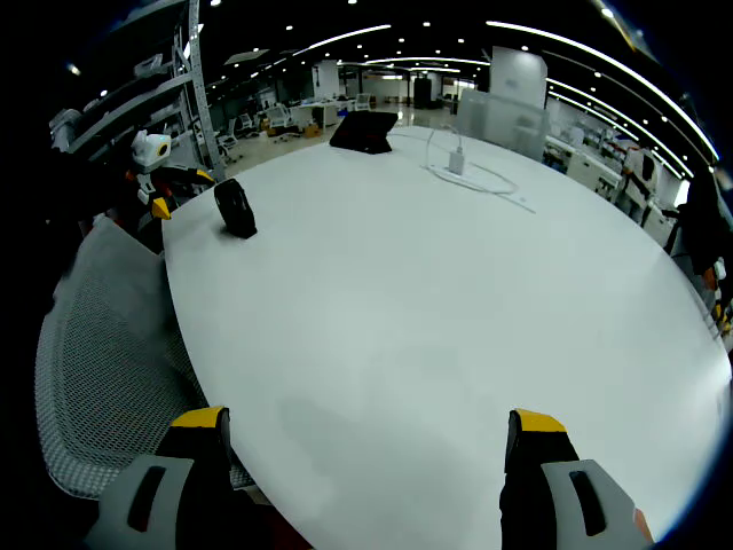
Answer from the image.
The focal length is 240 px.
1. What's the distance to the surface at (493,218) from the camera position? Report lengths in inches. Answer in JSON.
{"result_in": 14.4}
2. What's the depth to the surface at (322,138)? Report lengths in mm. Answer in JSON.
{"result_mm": 3176}
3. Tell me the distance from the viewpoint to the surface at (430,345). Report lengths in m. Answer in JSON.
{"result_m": 0.216}
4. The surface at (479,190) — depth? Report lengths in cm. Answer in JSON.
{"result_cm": 43.8}
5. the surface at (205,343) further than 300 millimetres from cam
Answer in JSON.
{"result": false}
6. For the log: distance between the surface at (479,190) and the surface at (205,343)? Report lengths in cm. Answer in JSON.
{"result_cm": 53.7}
